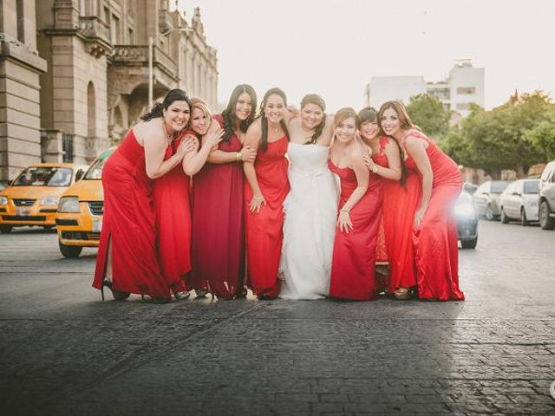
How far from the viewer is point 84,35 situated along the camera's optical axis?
30.7 meters

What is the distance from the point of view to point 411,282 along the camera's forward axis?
707cm

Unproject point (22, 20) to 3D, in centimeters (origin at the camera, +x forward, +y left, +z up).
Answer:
(2608, 944, 694)

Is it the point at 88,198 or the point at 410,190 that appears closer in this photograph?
the point at 410,190

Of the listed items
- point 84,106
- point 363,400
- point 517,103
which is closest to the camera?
point 363,400

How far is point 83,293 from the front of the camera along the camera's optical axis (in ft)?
24.8

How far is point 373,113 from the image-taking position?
287 inches

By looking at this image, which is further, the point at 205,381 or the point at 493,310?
the point at 493,310

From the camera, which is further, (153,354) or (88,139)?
(88,139)

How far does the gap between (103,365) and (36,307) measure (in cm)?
248

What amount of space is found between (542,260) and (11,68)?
64.7ft

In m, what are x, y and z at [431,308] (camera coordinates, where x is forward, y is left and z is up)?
(6.52, -1.42, -0.93)

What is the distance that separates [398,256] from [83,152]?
2636 cm

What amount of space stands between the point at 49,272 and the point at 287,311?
4523mm

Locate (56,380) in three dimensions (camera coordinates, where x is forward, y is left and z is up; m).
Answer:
(4.04, 1.26, -0.99)

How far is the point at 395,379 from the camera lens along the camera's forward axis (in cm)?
407

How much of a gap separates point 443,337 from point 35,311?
358 centimetres

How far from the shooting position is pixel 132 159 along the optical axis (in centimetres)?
688

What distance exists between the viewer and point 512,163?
55.4 meters

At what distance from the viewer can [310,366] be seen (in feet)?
14.3

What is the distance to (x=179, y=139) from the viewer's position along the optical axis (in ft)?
23.1

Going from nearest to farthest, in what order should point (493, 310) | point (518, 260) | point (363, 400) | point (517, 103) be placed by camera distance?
point (363, 400) < point (493, 310) < point (518, 260) < point (517, 103)

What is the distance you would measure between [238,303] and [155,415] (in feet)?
11.1
